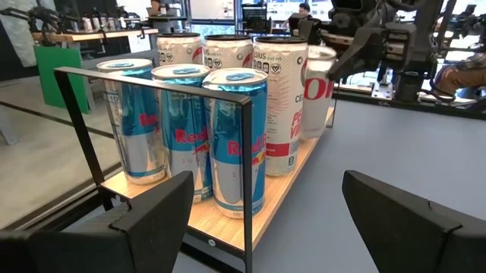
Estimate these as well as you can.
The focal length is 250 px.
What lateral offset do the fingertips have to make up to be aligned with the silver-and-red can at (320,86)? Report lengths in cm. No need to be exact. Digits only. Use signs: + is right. 9
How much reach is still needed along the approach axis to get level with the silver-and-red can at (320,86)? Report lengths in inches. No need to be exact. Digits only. 9
